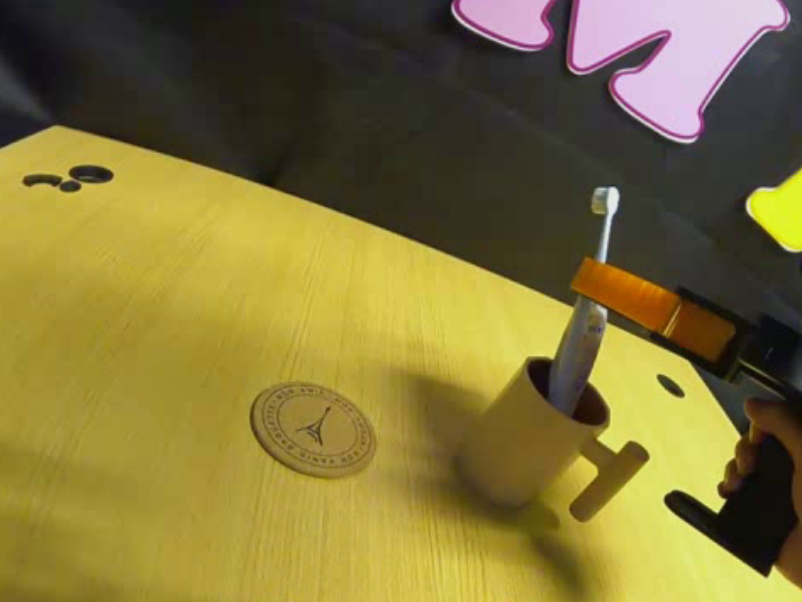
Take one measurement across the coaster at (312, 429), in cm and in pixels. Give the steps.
Actual size ~ 9.4 cm
Opposite edges: (253, 400), (372, 459)
Apparent size = sqrt((372 - 253)**2 + (459 - 400)**2) = 133 px
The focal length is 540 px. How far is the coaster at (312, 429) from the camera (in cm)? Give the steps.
Depth = focal length * actual size / apparent size = 540 * 9.4 / 133 = 38.2 cm
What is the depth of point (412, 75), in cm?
52.5
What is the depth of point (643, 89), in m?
0.52
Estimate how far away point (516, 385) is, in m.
0.36
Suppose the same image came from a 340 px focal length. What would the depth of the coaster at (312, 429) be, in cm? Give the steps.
Depth = focal length * actual size / apparent size = 340 * 9.4 / 133 = 24.0 cm
